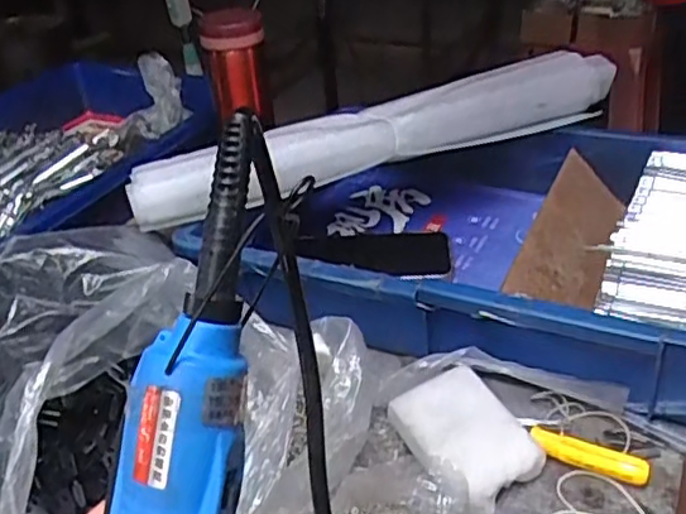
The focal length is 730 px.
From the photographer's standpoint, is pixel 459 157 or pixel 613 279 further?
pixel 459 157

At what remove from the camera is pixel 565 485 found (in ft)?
1.395

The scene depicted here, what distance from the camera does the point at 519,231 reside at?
25.16 inches

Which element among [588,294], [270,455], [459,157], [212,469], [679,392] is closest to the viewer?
[212,469]

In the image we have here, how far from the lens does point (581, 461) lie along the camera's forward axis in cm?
42.9

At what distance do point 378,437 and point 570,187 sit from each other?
10.73 inches

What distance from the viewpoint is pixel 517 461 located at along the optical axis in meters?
0.422

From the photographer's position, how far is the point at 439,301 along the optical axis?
46.7 cm

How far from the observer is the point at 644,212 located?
53.1 cm

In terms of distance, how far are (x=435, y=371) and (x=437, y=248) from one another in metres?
0.171

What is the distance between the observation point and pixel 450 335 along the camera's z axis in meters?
0.481

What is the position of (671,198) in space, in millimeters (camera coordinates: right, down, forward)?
(240, -42, 537)

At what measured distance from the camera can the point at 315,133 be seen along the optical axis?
58.6 cm

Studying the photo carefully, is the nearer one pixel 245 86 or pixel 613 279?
pixel 613 279

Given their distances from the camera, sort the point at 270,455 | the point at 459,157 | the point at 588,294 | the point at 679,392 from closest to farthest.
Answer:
the point at 270,455
the point at 679,392
the point at 588,294
the point at 459,157

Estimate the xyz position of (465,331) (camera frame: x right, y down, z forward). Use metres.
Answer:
(0.079, 0.048, 0.471)

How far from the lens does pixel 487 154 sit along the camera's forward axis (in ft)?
2.036

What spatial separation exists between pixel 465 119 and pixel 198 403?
0.433m

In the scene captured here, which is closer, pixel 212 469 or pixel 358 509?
pixel 212 469

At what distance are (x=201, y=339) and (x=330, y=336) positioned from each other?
0.817 ft

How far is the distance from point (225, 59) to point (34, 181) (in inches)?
8.18

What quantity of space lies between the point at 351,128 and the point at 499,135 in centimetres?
13.2

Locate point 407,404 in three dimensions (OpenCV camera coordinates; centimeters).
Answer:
(3.9, 9.0, 44.7)
